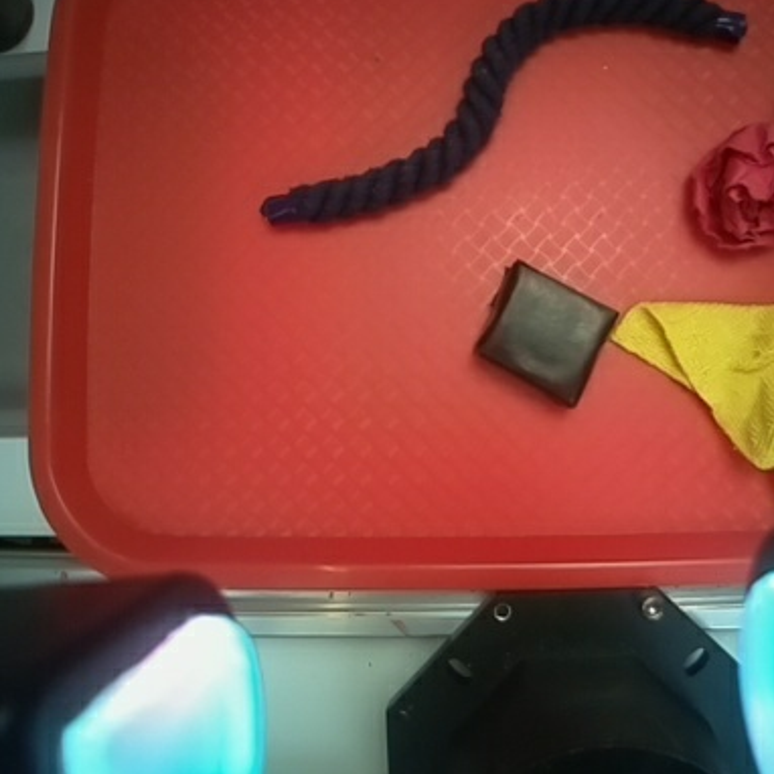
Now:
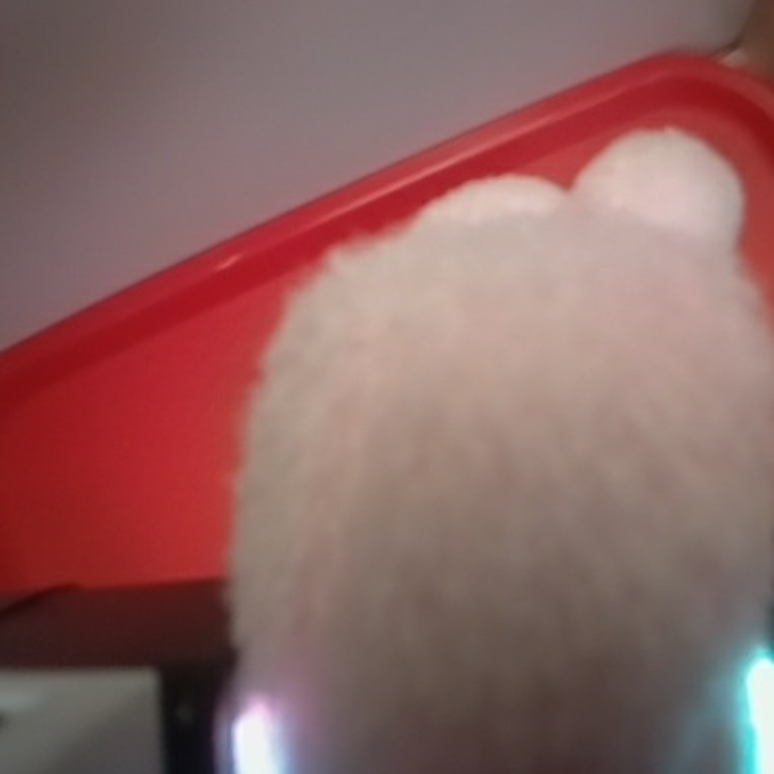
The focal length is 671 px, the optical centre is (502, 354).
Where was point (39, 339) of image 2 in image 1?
out of view
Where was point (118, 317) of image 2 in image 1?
out of view
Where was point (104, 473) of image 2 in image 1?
[205, 39]
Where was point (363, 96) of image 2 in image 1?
out of view
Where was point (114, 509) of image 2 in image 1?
[200, 73]
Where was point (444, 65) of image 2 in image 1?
out of view
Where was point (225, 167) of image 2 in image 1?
out of view
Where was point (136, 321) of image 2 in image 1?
out of view
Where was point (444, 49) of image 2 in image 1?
out of view
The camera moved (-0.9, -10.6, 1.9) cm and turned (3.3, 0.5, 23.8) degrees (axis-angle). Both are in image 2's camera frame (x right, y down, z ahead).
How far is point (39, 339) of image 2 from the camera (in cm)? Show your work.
In image 1: out of view, so can't triangulate
Estimated depth ≈ 26.7 cm
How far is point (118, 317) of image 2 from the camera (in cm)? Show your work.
In image 1: out of view, so can't triangulate
Estimated depth ≈ 26.6 cm
